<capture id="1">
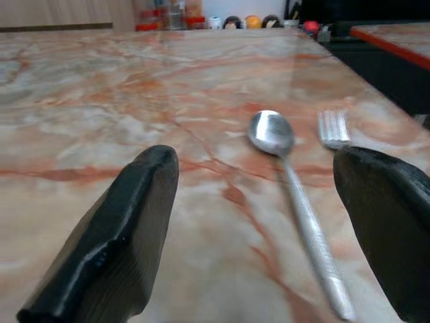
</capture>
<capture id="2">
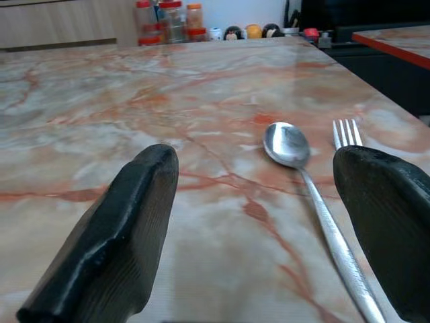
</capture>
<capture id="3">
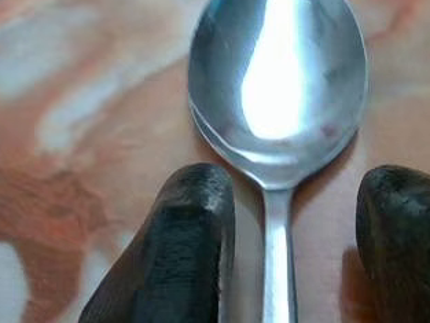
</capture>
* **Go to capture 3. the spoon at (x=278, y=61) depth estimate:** 129 millimetres
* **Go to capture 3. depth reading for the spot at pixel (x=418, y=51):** 136 millimetres
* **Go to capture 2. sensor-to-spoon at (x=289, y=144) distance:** 216 millimetres
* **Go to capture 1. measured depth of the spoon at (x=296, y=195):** 173 millimetres
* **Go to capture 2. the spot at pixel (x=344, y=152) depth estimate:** 95 millimetres
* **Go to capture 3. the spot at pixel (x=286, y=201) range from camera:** 115 millimetres
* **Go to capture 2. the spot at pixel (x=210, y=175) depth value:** 216 millimetres
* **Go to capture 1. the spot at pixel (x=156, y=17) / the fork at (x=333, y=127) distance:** 1256 millimetres
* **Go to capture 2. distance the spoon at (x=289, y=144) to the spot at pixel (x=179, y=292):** 137 millimetres
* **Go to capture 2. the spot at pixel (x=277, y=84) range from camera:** 399 millimetres
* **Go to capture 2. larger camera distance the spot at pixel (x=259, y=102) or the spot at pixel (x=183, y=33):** The spot at pixel (x=183, y=33)
